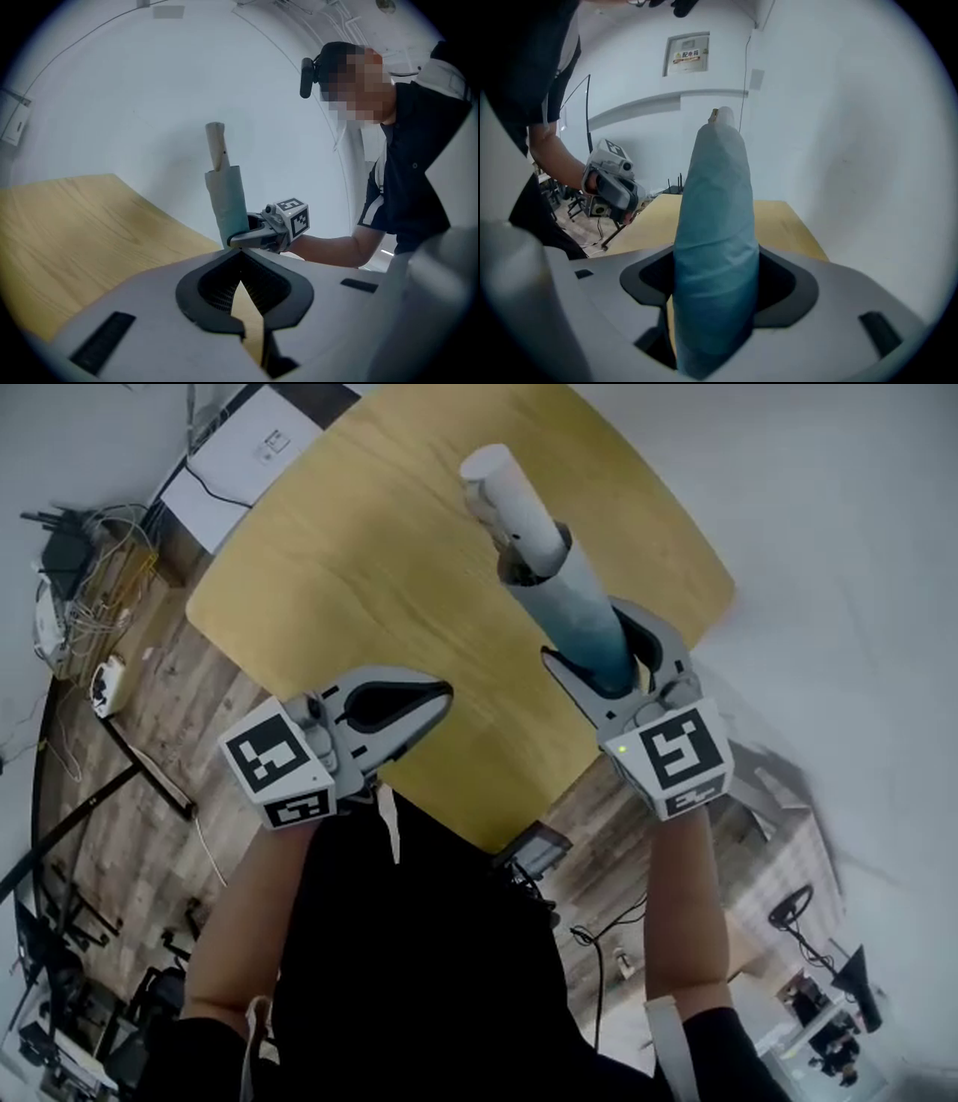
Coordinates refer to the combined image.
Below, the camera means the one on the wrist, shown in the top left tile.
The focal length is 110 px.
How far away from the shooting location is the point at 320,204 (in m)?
0.96

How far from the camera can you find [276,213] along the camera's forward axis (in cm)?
26.2

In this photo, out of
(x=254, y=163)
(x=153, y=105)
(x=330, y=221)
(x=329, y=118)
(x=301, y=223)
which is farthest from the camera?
(x=330, y=221)

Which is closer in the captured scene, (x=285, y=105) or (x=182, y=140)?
(x=182, y=140)

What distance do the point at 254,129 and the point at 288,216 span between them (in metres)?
0.50

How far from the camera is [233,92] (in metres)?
0.46

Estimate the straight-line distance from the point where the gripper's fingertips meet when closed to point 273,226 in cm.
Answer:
14.4

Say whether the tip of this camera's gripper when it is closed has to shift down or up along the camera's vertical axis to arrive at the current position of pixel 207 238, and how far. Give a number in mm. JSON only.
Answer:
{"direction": "down", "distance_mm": 184}

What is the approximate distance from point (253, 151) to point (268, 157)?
4.06 inches

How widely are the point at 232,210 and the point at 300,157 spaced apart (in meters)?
0.74

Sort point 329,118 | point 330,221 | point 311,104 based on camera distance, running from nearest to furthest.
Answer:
point 311,104, point 329,118, point 330,221

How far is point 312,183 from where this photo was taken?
838mm

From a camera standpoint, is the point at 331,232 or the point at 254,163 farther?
the point at 331,232

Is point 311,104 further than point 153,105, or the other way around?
point 311,104

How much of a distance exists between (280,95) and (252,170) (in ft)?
1.81

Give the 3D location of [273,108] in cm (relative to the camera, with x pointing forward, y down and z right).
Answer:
(57.2, -49.2, 20.9)

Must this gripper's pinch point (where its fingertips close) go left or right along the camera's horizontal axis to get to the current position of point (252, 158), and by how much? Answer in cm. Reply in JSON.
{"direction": "right", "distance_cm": 6.0}

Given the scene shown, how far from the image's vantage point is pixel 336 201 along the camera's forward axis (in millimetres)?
1150

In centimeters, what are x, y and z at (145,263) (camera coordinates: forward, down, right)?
(21.8, 19.9, -25.2)

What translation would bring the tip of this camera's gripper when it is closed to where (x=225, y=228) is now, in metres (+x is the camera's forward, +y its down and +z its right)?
(0.089, 0.017, -0.032)

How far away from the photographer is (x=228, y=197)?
18.9 centimetres

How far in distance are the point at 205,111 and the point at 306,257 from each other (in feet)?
2.13

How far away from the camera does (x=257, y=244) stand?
0.21 metres

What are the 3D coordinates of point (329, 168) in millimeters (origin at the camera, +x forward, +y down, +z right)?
(945, -222, 917)

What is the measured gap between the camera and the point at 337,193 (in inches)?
44.62

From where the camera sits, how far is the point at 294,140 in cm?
67.7

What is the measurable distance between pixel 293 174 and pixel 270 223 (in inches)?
23.02
